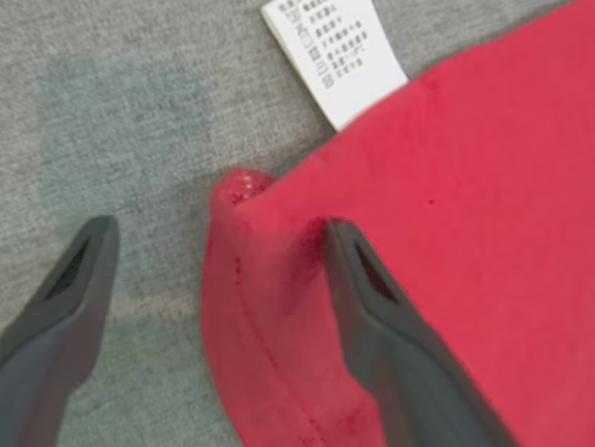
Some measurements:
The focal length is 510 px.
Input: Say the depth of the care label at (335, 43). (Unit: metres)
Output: About 0.121 m
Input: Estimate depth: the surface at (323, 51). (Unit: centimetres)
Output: About 11.9 cm
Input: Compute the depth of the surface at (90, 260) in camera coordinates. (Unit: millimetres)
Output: About 87 mm
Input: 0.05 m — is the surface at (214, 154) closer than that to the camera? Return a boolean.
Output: False
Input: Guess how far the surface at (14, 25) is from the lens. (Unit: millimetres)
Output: About 96 mm
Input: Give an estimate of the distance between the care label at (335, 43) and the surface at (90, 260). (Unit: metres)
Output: About 0.075 m
